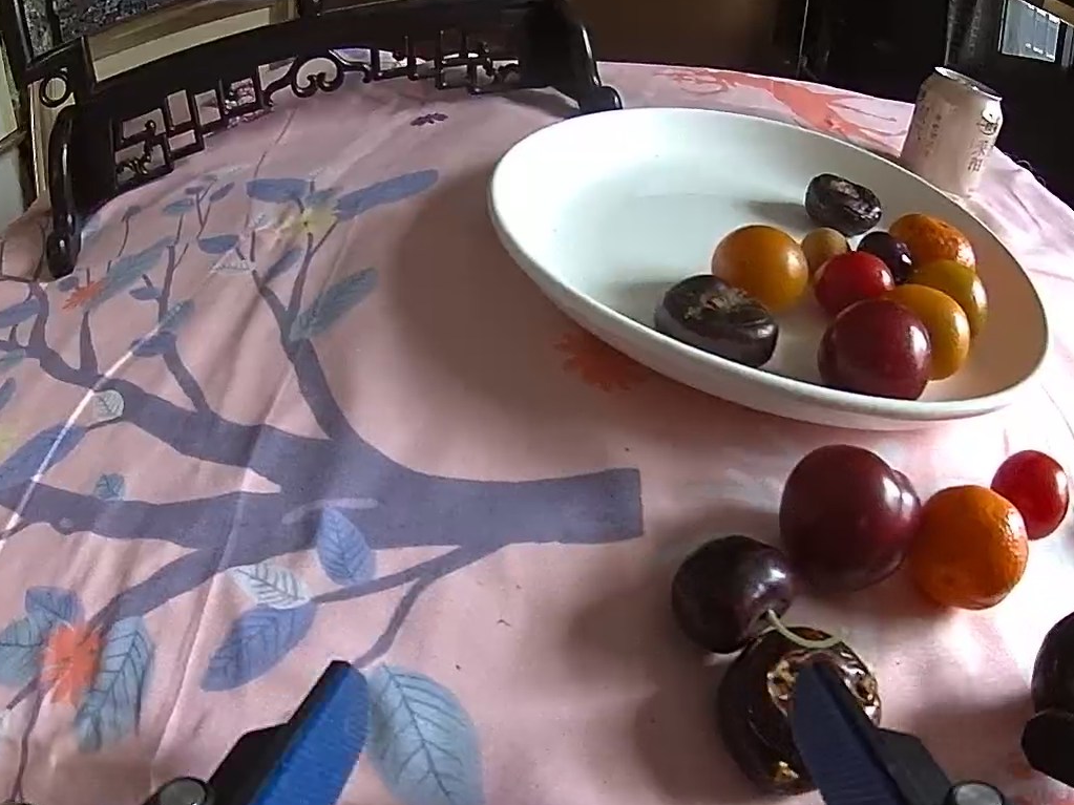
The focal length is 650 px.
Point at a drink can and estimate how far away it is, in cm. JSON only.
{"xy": [959, 115], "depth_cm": 33.1}
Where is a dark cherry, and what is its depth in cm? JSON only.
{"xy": [732, 579], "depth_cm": 14.9}
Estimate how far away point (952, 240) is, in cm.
23.9
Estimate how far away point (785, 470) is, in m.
0.20
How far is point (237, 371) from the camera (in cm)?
21.8
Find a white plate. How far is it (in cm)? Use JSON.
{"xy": [609, 210], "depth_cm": 28.8}
